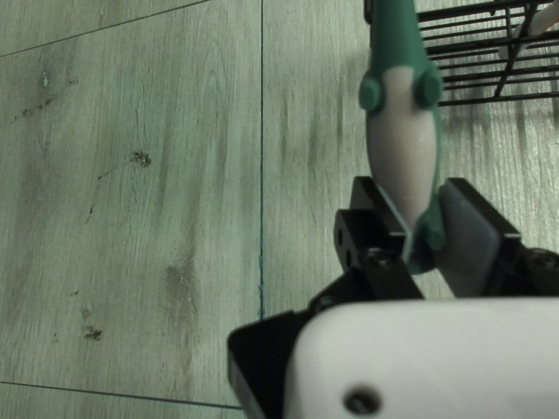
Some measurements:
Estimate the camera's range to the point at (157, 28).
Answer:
347 millimeters
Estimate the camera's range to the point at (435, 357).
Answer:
74 millimeters
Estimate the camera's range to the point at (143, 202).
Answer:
314 millimeters
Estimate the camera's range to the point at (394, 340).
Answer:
76 millimeters
